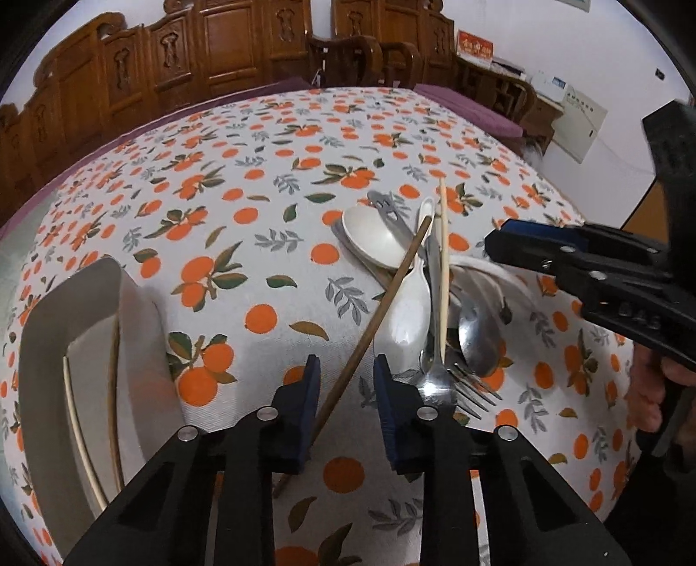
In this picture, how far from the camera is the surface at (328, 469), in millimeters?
Somewhere near 120 millimeters.
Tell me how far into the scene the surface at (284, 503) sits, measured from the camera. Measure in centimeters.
About 10.7 centimeters.
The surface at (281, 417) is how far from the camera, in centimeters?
It's about 7.9 centimeters away.
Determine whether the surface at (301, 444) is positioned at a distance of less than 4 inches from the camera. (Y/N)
Y
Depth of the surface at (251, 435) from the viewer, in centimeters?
It's about 6.7 centimeters away.
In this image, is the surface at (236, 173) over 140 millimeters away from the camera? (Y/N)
Y
